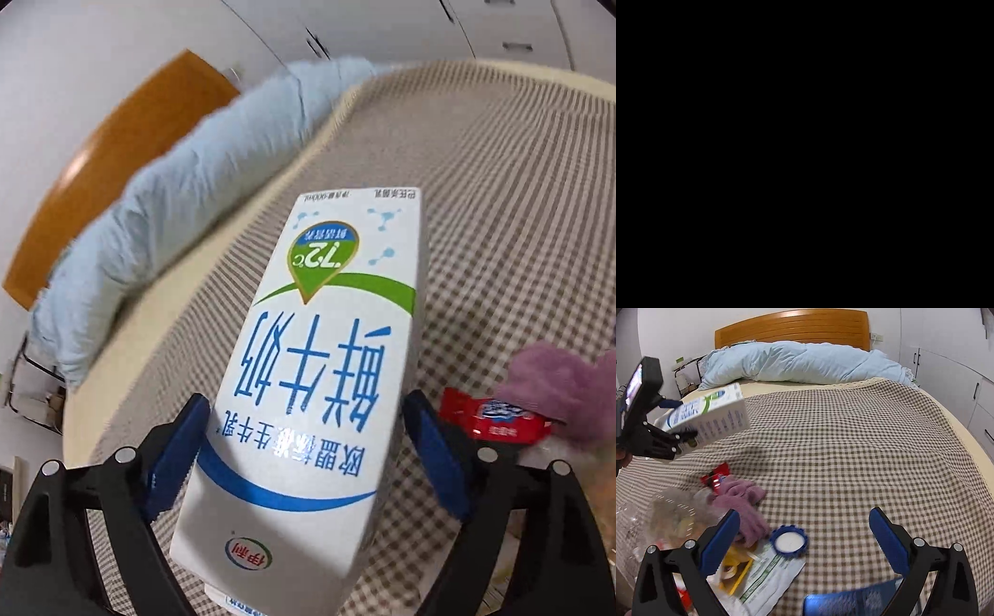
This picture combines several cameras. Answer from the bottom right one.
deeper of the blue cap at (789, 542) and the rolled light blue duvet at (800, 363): rolled light blue duvet
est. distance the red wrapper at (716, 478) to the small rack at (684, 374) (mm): 1978
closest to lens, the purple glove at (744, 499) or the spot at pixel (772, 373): purple glove at (744, 499)
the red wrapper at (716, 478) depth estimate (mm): 264
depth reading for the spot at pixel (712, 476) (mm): 276
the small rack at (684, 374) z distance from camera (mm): 1300
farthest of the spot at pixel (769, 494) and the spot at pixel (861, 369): spot at pixel (861, 369)
